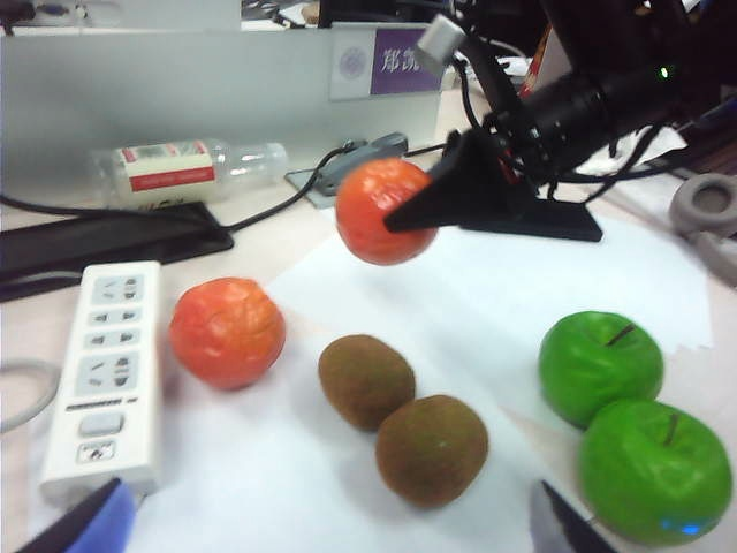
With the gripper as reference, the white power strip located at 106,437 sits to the left.
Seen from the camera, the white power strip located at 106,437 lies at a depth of 0.287 metres.
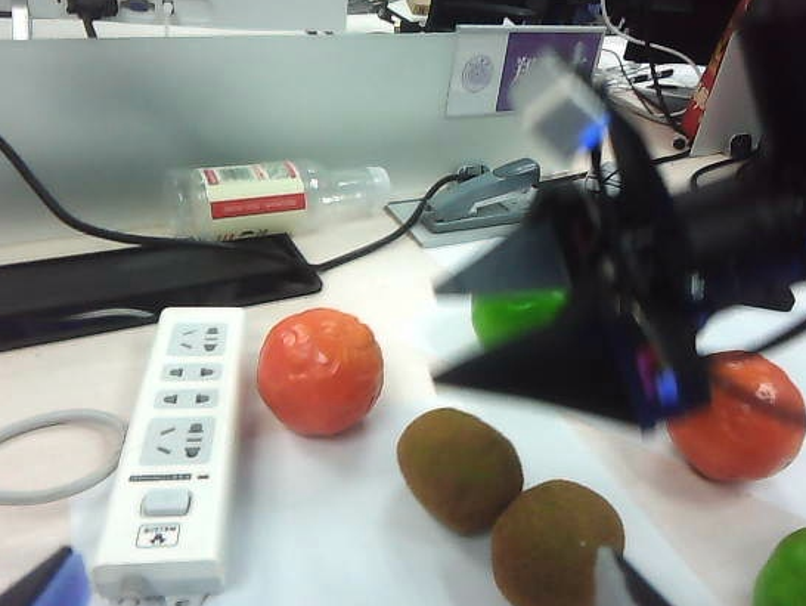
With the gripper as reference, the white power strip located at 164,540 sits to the left.
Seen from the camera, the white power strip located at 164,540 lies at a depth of 0.300 metres.
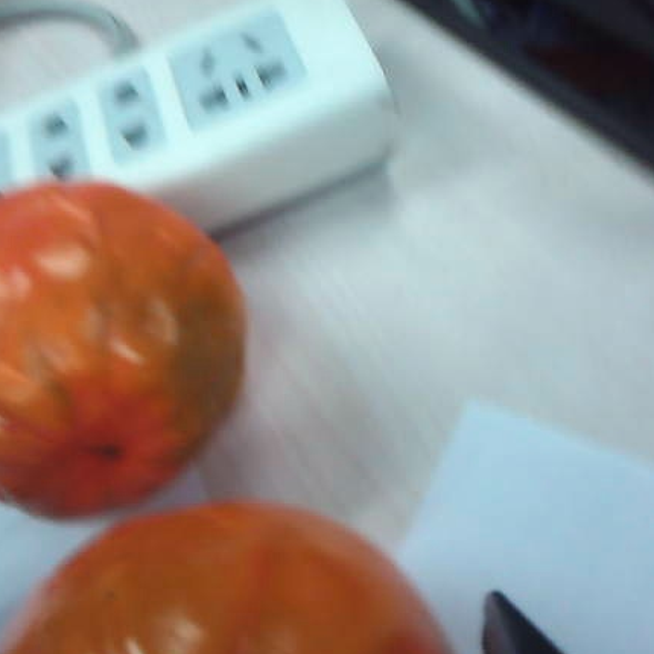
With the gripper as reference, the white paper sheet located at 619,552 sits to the right.
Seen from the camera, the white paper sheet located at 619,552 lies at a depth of 0.145 metres.
